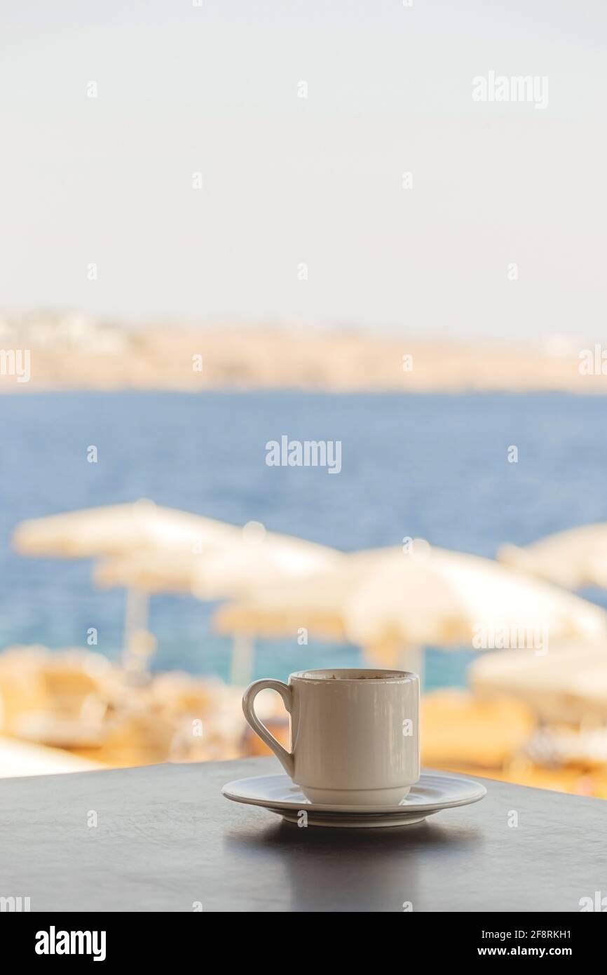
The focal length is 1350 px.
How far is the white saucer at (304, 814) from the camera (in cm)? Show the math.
Opposite edges: (224, 798), (486, 793)
Physical span ≈ 18.1 cm
Span in pixels = √((486 - 224)² + (798 - 793)²) = 262 px
Depth = focal length × physical span / span in pixels = 1350 × 18.1 / 262 = 93.3 cm
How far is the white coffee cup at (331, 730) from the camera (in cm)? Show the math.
Opposite edges: (242, 711), (419, 711)
Physical span ≈ 12.0 cm
Span in pixels = 419 - 242 = 177 px
Depth = focal length × physical span / span in pixels = 1350 × 12.0 / 177 = 91.5 cm
